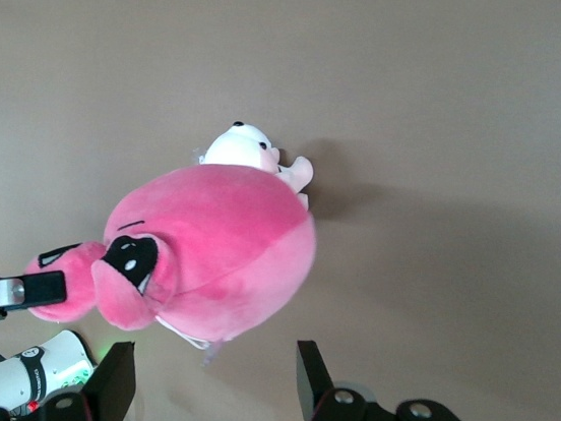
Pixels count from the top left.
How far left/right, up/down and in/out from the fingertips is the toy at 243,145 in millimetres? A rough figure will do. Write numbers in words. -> eighteen millimetres right, one hundred five millimetres up, three hundred forty-five millimetres forward
